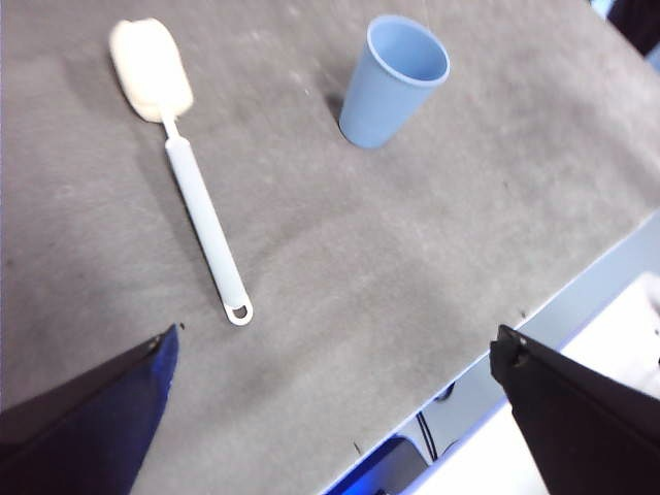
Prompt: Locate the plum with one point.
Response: There isn't a plum in this view.

